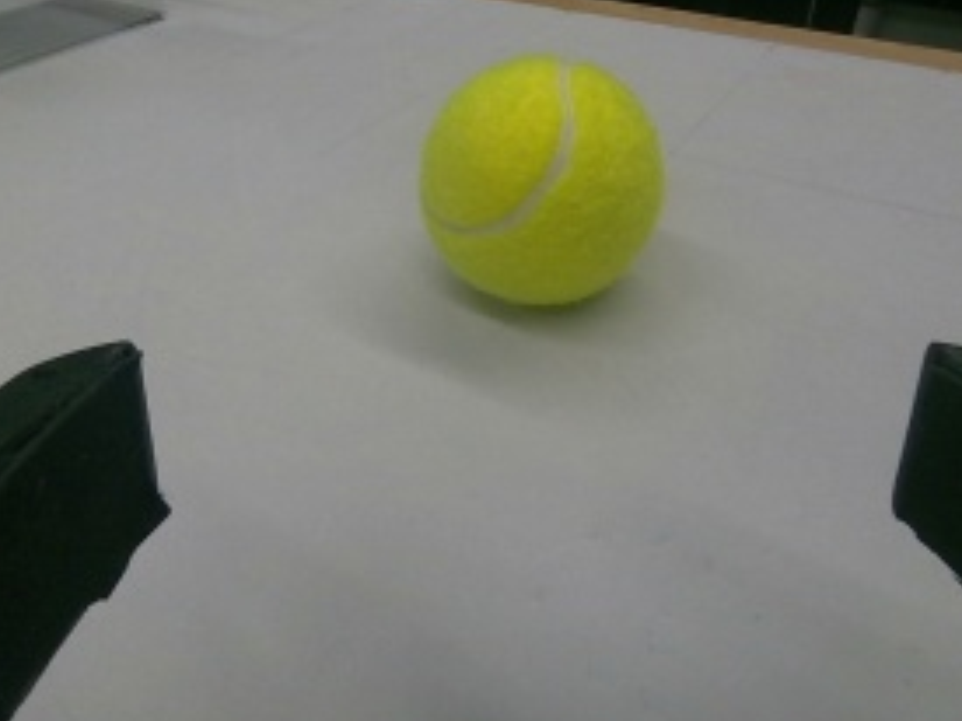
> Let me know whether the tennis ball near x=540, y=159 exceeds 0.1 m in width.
No
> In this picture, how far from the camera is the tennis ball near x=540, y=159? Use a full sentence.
The tennis ball near x=540, y=159 has a depth from the camera of 17.8 cm.
